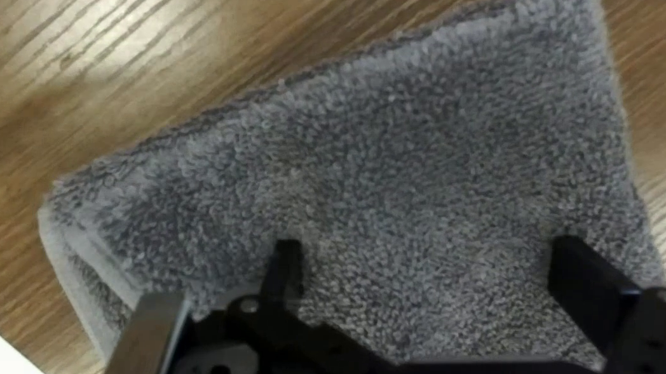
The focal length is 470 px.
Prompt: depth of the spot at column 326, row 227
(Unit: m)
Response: 0.16 meters

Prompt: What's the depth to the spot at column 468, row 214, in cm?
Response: 16 centimeters

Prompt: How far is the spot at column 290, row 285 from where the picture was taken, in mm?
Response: 130 millimeters

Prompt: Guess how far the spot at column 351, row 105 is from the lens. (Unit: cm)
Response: 15 centimeters

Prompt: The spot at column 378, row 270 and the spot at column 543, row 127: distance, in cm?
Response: 7 centimeters

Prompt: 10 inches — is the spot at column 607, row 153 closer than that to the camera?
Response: Yes

